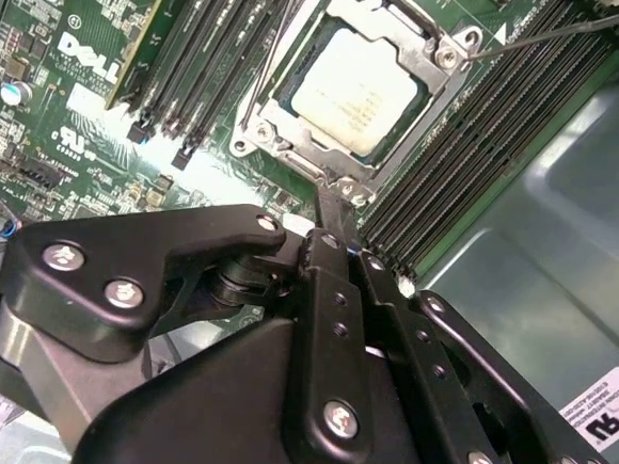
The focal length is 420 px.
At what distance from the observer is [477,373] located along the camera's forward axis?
0.343ft

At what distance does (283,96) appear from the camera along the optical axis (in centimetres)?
18.3

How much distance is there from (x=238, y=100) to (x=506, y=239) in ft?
0.454

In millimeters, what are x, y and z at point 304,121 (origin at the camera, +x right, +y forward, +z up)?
(-2, 186, 49)

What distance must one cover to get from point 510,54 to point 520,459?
16.3 centimetres

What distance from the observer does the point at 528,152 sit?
0.676 ft

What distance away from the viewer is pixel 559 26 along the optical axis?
0.179 metres

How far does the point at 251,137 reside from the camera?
190mm

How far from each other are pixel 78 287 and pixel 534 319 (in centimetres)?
16.0

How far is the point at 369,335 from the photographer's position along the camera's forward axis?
0.104 meters

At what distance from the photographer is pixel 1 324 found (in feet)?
0.219

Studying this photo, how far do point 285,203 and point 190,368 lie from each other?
0.148 meters

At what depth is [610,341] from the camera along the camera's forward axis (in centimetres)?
13.6

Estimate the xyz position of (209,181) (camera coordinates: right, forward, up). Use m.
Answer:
(-0.048, 0.203, 0.024)

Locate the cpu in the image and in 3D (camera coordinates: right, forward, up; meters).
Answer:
[358, 88], at (0.021, 0.181, 0.061)

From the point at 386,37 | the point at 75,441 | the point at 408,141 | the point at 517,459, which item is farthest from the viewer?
the point at 408,141

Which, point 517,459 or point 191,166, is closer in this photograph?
point 517,459

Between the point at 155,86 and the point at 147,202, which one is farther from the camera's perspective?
the point at 147,202
